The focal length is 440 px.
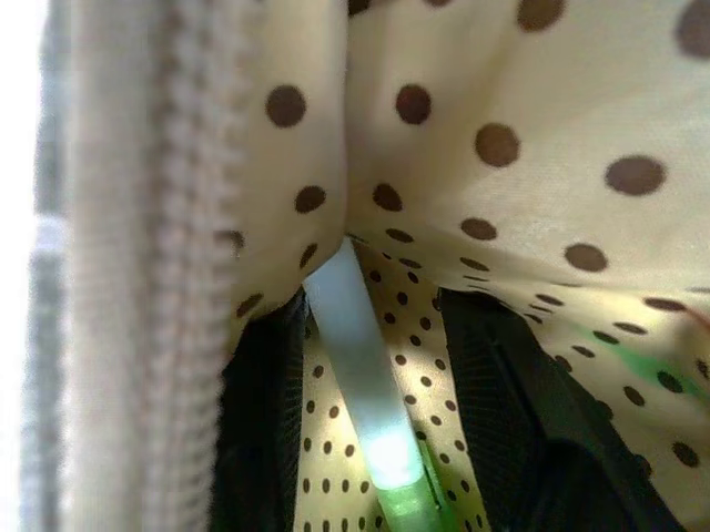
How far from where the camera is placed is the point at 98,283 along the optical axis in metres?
0.041

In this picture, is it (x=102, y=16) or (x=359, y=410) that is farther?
(x=359, y=410)

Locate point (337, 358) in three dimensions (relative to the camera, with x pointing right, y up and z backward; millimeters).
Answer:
(-3, -22, -104)

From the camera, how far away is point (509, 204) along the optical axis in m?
0.053

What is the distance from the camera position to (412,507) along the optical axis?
11.7 centimetres

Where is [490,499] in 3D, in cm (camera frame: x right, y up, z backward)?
(2.3, -3.8, -7.1)

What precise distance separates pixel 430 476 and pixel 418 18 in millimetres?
117

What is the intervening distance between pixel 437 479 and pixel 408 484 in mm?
15

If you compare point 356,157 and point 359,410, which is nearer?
point 356,157

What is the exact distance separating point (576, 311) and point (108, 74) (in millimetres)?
76

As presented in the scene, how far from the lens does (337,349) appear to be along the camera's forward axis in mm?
103

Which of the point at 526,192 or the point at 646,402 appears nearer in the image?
the point at 526,192

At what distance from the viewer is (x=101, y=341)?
0.043 m

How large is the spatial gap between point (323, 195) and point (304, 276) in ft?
0.055

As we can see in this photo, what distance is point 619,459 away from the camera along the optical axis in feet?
0.182

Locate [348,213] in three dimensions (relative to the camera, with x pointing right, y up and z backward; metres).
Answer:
(0.000, 0.008, -0.070)

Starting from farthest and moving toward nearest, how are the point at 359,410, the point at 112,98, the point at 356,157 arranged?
the point at 359,410
the point at 356,157
the point at 112,98

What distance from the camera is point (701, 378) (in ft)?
0.230

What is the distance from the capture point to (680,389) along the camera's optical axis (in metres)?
0.075

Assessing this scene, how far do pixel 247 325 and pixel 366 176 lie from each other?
0.029m

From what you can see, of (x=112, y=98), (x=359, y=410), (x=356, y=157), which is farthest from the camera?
(x=359, y=410)

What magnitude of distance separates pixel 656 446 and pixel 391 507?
0.221 ft

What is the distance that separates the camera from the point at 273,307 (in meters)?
0.069
